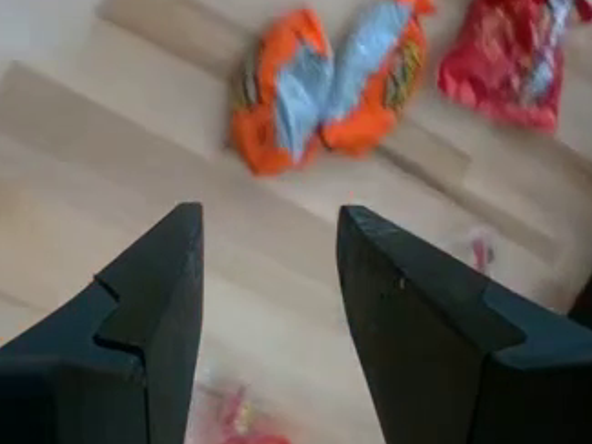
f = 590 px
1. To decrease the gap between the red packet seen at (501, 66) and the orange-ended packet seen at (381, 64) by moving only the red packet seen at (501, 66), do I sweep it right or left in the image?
left
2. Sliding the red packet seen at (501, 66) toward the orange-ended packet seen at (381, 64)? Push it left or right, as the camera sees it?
left
